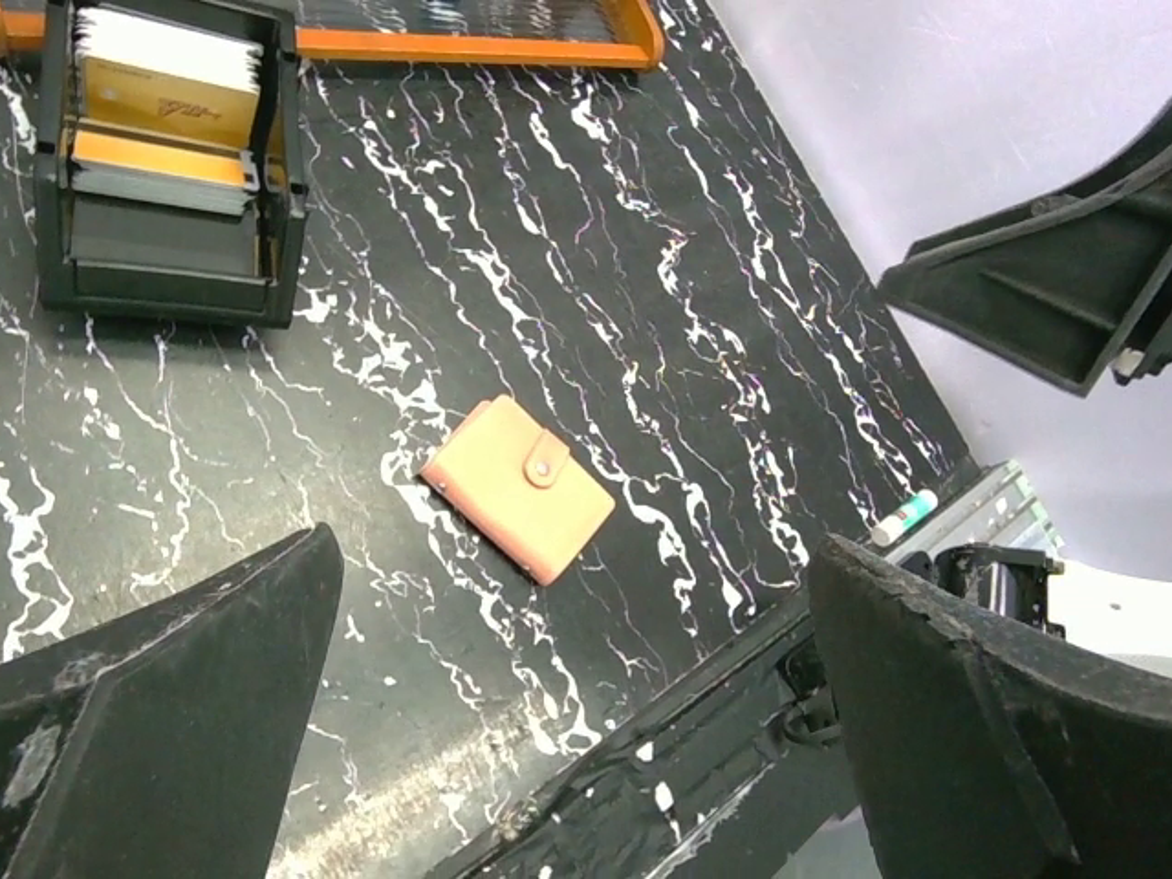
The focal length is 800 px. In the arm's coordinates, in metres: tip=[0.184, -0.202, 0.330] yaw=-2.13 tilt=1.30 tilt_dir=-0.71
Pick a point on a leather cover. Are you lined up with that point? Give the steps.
Leather cover: pixel (506, 475)
Where the gripper would land if it went straight down: (273, 685)
Gap right in the picture ≈ 0.118 m
Gap up in the picture ≈ 0.132 m
Picture right, in the arm's axes = (cos(yaw), sin(yaw)) = (cos(-2.13), sin(-2.13)) = (-0.531, -0.848)
Picture up, in the arm's axes = (-sin(yaw), cos(yaw)) = (0.848, -0.531)
Move = gap right × picture right + gap up × picture up = 0.118 × (-0.531, -0.848) + 0.132 × (0.848, -0.531) = (0.049, -0.170) m
Goal = tip + move = (0.184, -0.202) + (0.049, -0.170) = (0.233, -0.372) m
Length of the move = √(0.049² + (-0.170)²) = 0.177 m
Lined up (within 0.02 m)? 0.177 ≥ 0.02, so no
